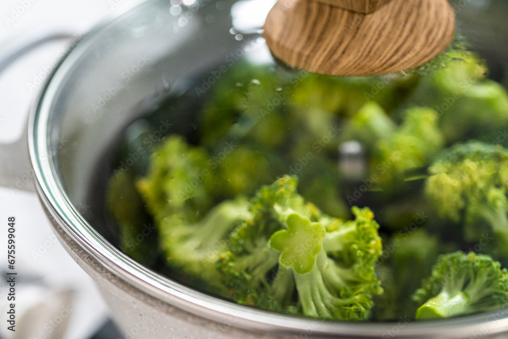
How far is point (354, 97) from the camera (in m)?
0.421
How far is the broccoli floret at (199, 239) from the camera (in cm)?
39.3
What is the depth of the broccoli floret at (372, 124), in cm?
44.6
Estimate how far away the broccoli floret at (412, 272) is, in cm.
39.4
